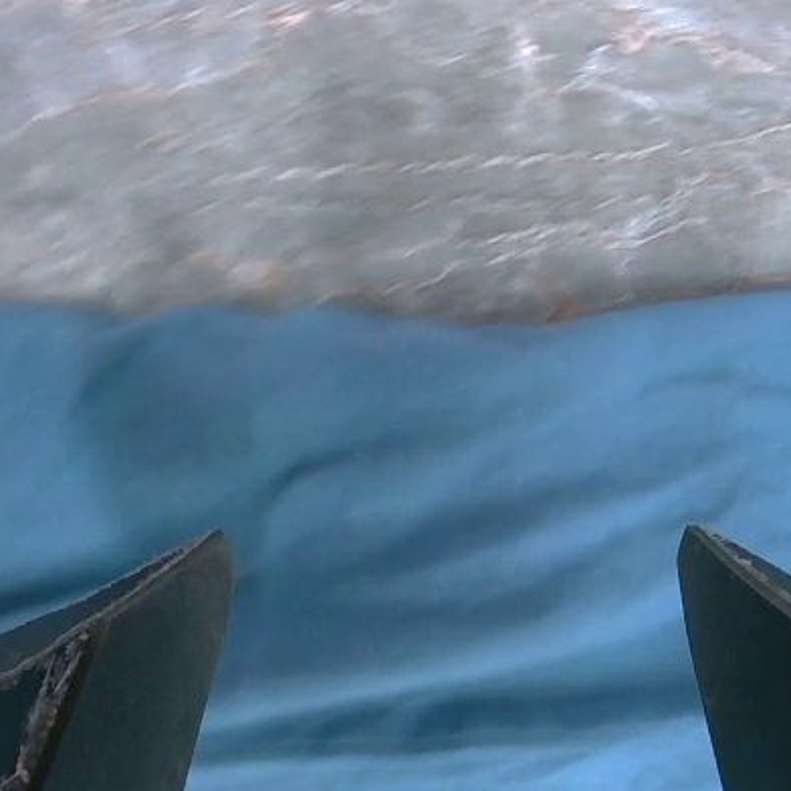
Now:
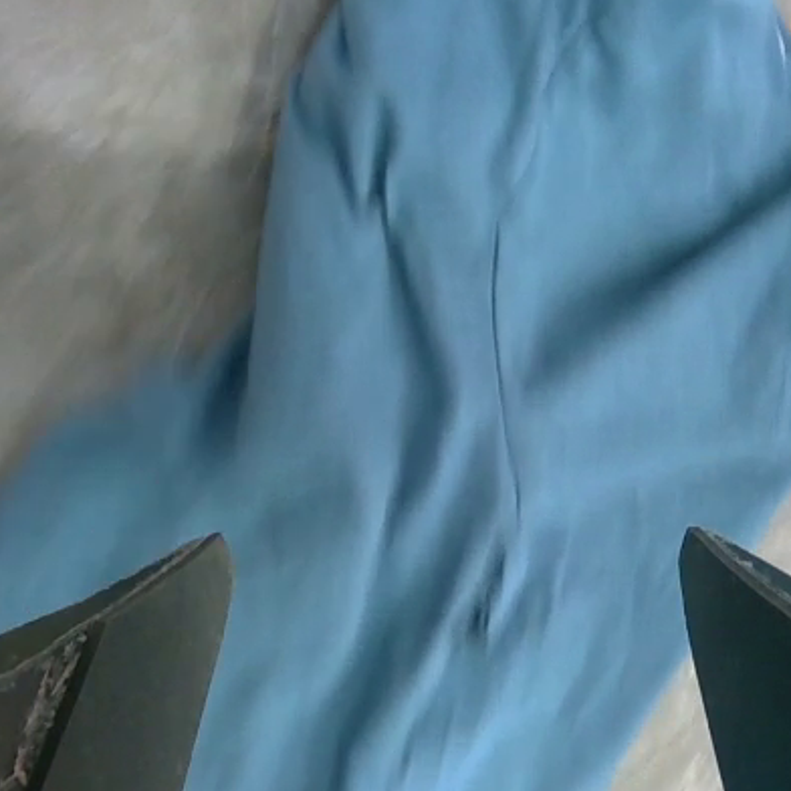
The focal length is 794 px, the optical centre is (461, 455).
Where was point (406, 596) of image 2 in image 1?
out of view
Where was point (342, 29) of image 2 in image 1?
out of view
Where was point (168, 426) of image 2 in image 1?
out of view
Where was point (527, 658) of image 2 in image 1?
out of view
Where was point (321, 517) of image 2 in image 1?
out of view
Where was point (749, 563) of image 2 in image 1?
on the gripper
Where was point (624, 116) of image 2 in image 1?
out of view
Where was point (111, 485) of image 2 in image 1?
out of view
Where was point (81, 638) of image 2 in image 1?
on the gripper
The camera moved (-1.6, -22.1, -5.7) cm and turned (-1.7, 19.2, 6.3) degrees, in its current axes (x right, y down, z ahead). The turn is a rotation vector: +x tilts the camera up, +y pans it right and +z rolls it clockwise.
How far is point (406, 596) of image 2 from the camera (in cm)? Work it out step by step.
Match in image 1: out of view, so can't triangulate
Estimated depth ≈ 22.6 cm
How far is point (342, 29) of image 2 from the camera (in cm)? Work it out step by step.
Match in image 1: out of view, so can't triangulate
Estimated depth ≈ 19.6 cm
